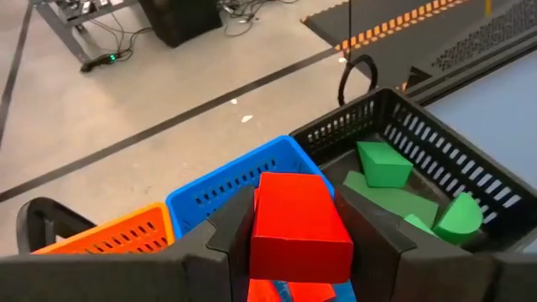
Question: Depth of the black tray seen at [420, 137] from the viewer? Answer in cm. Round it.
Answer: around 24 cm

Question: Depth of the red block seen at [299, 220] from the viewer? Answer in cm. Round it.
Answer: around 9 cm

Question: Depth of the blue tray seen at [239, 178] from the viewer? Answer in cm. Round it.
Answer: around 23 cm

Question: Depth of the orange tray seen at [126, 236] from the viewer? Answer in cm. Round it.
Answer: around 21 cm

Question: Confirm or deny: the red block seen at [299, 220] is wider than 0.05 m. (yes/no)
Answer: no

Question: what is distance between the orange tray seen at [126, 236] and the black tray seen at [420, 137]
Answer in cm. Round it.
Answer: around 26 cm

